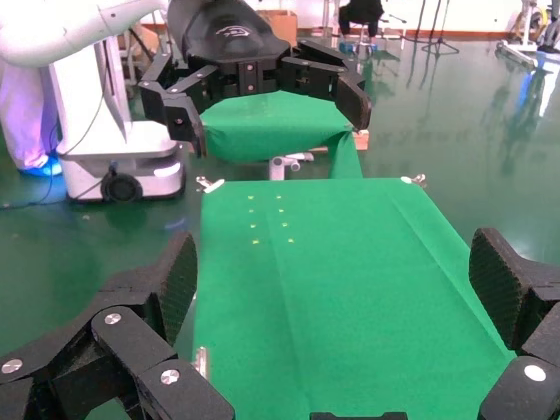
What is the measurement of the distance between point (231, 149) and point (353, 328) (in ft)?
3.14

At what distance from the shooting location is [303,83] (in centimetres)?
31.9

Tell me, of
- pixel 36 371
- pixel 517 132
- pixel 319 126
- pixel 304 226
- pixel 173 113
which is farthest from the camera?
pixel 517 132

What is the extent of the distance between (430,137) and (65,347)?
9.491 feet

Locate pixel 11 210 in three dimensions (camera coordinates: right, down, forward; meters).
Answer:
(-1.193, 0.003, 2.007)

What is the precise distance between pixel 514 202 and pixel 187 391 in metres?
2.35

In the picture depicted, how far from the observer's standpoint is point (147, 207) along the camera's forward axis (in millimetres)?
2014

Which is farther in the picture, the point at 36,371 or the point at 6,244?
the point at 6,244

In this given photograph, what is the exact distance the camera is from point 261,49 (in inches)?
12.30

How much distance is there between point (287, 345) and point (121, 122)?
1619 mm

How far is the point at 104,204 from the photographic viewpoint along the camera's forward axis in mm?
2038

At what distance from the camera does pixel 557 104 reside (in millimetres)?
3213

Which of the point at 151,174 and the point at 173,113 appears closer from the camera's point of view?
the point at 173,113

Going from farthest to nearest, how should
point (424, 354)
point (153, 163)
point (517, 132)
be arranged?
point (517, 132) → point (153, 163) → point (424, 354)

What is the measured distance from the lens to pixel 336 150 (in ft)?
5.05

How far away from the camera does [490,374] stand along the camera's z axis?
2.054 feet

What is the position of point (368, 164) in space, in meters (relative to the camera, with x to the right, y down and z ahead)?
(0.510, -0.260, 2.483)

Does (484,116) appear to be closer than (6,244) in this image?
No

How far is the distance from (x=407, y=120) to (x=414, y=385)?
2.63 m

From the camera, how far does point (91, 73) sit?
1.85 meters

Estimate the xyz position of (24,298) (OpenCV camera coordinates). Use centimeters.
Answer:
(-87.2, 30.4, 153.4)

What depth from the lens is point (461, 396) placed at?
59.9cm

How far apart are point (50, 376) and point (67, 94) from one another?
202.7 centimetres
